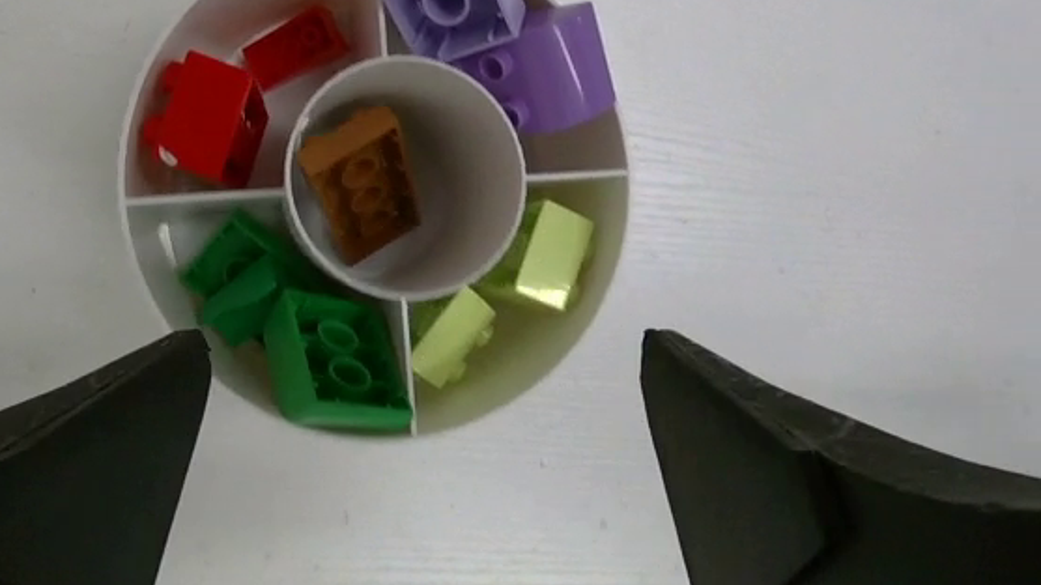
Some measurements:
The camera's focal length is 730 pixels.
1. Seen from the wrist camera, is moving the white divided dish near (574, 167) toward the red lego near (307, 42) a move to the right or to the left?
left
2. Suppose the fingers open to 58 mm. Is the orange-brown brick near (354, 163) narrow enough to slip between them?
yep
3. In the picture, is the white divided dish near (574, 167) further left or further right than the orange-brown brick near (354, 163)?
right
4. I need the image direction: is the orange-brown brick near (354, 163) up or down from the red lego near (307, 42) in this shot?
down
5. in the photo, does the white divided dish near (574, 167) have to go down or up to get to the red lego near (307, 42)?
up
